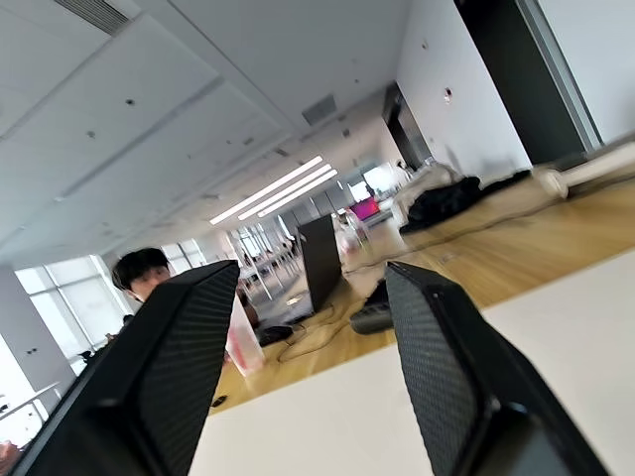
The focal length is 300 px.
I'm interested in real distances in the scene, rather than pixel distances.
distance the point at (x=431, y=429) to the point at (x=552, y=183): 75 cm
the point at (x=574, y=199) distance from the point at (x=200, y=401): 79 cm
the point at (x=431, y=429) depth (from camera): 7 cm
